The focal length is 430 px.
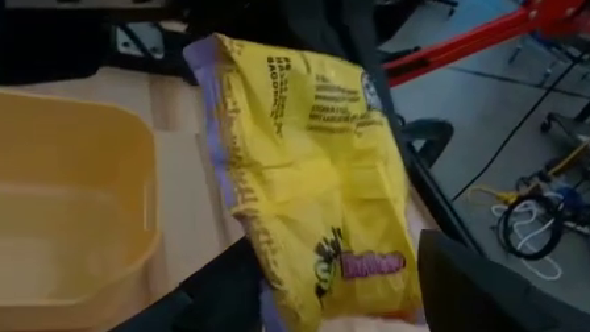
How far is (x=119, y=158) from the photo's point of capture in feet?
1.070

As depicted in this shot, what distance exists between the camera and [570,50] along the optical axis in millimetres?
3652

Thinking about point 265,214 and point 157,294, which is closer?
point 265,214

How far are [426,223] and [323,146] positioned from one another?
1.277 ft

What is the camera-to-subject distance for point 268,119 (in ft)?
0.325

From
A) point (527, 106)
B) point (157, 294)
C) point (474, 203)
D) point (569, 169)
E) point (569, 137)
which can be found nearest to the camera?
point (157, 294)

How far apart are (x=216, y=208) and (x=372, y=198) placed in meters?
0.286

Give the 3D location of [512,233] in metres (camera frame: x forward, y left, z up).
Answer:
(1.954, -0.996, -0.310)

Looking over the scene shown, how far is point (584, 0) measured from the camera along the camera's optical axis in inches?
16.16

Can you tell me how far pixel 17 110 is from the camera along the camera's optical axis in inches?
11.43

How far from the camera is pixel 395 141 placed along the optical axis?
129 mm

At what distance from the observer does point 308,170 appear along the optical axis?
0.343 ft

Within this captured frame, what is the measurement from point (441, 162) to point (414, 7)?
2158 millimetres

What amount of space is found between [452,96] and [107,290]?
9.835ft

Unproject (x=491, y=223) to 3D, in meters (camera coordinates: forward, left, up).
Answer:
(2.014, -0.926, -0.270)

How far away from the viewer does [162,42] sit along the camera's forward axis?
1.621 ft

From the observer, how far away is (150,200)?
272 millimetres

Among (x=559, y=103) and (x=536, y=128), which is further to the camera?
(x=559, y=103)

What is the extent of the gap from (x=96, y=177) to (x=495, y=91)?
345.3cm

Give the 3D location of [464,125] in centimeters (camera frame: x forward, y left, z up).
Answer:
(265.6, -104.4, 24.8)

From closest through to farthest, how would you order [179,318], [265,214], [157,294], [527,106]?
[179,318] → [265,214] → [157,294] → [527,106]

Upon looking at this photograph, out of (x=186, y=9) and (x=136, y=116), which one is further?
(x=136, y=116)
